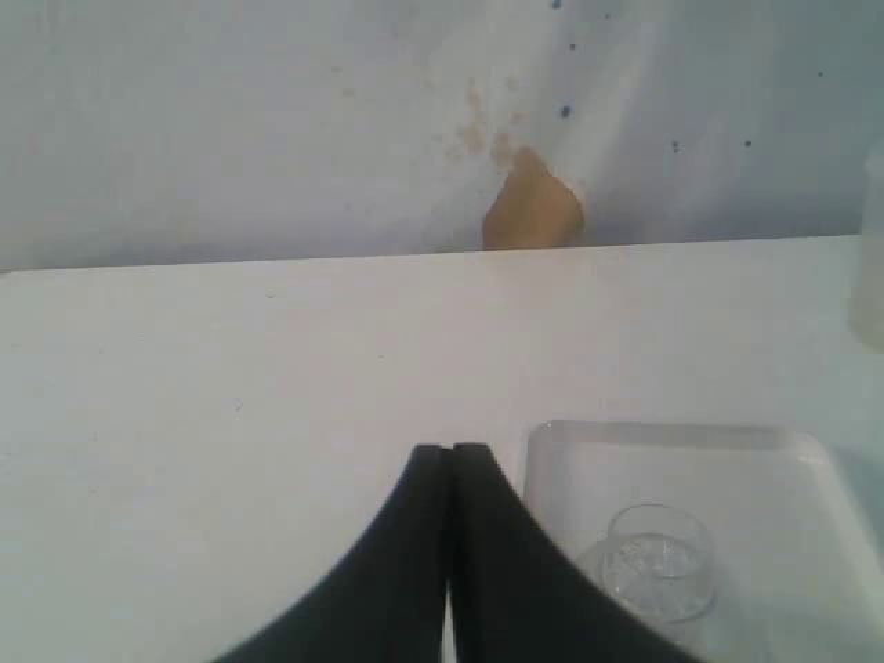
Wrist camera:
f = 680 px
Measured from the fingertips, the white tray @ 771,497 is 0.318 m away.
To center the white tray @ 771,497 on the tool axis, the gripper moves 0.178 m to the right and 0.159 m down.
